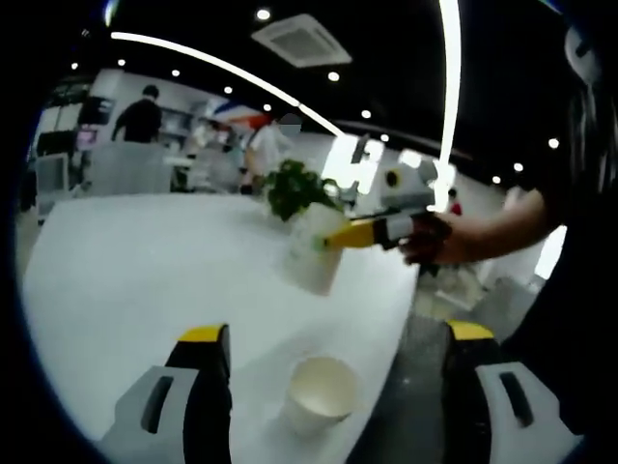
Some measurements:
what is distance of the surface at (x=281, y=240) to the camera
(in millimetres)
Around 771 millimetres.

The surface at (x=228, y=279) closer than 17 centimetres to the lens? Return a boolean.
False

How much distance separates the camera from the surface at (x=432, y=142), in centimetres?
Around 419.4 centimetres.

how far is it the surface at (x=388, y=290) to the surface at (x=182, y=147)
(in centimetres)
Looks like 505.6 centimetres.

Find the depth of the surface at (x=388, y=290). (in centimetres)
Close to 64.4 centimetres.

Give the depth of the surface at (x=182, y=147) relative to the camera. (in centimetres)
About 344.6 centimetres from the camera.

